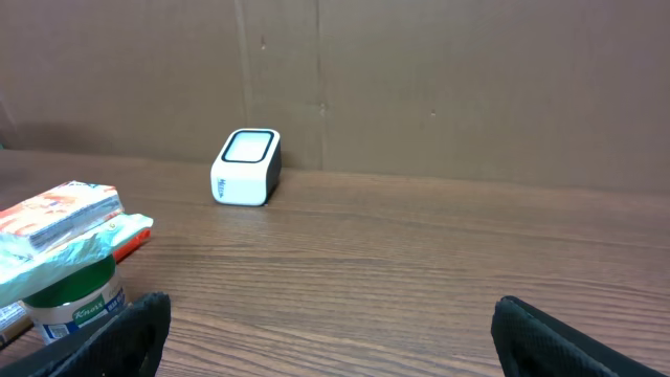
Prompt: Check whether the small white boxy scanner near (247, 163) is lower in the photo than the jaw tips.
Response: No.

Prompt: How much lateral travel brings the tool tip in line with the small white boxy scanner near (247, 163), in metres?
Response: Left: 0.13 metres.

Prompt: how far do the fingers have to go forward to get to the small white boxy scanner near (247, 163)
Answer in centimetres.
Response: Roughly 41 centimetres.

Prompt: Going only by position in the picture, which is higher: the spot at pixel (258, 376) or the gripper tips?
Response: The gripper tips.

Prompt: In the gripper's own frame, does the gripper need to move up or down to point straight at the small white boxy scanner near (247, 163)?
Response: Down.

